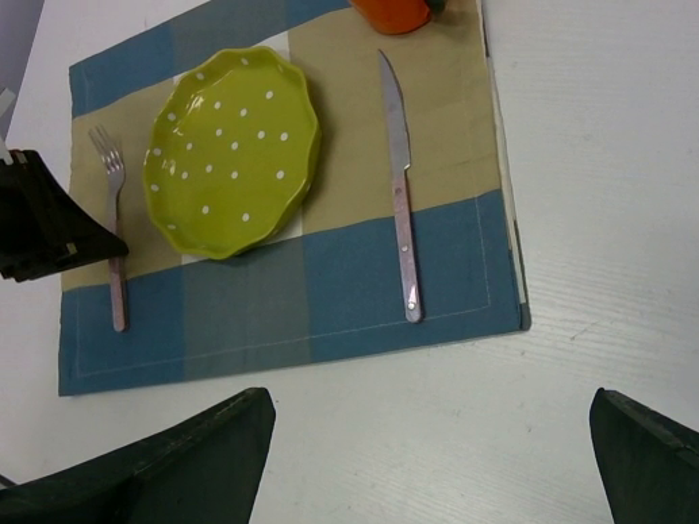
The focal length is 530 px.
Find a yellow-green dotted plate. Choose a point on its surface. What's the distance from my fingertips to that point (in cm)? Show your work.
Where the fingertips would meet: at (428, 396), depth ≈ 14.9 cm
Yellow-green dotted plate: at (230, 162), depth ≈ 48.1 cm
Forward = object depth - fingertip depth = 48.1 - 14.9 = 33.2 cm
Right of the fingertips ≈ -17.9 cm
Down from the fingertips ≈ -16.5 cm
Total distance = √(forward² + right² + down²) = √(33.2² + (-17.9)² + (-16.5)²) = 41.2 cm
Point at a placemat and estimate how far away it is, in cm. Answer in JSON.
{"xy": [314, 296], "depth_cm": 43.7}
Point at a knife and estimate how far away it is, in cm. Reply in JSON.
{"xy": [395, 114], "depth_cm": 42.7}
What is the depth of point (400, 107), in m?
0.427
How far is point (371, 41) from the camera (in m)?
0.445
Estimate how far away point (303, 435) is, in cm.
42.6
